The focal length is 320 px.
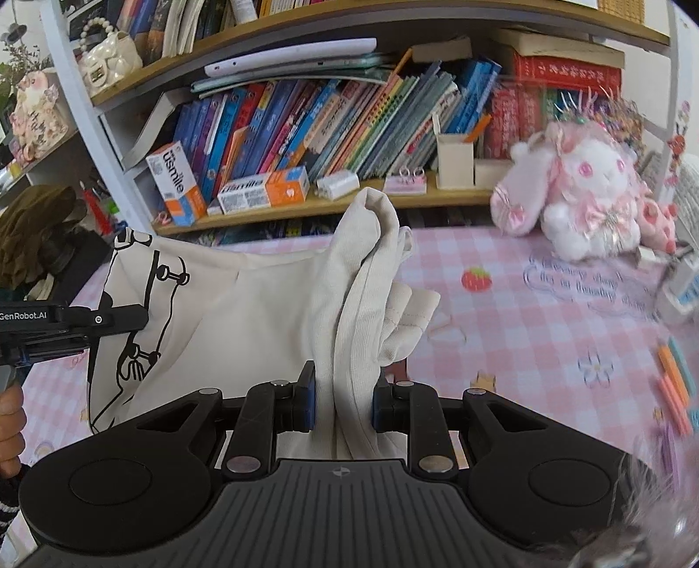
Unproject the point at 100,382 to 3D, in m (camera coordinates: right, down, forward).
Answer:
(-0.157, 0.061, 0.156)

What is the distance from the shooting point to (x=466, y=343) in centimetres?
31.4

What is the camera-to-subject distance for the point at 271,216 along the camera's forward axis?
507 mm

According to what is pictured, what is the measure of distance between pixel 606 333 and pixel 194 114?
26.50 inches

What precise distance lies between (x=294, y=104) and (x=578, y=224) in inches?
16.78

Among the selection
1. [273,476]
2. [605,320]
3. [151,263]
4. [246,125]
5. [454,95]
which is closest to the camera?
[273,476]

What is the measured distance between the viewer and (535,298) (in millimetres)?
336

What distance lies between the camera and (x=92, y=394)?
15.1 centimetres

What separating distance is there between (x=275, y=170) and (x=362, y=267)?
44.9 centimetres

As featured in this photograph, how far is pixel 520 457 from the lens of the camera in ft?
0.18

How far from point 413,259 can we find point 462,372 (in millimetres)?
174

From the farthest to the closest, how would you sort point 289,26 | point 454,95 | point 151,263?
point 454,95 → point 289,26 → point 151,263

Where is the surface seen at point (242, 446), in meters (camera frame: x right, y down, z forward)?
(-0.022, 0.034, 0.060)

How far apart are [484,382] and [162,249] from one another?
28.8cm

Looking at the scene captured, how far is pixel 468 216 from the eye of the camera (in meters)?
0.48

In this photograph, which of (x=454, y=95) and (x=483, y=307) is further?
(x=454, y=95)

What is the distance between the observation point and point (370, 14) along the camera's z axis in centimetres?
34.5

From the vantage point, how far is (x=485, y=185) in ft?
1.44

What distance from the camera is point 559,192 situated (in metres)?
0.34

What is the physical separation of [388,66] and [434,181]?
19.2 centimetres

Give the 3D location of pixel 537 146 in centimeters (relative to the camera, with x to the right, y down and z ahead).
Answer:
(25.1, -18.3, 35.6)

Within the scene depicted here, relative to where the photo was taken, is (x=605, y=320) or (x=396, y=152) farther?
(x=396, y=152)

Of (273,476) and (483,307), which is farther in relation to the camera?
(483,307)
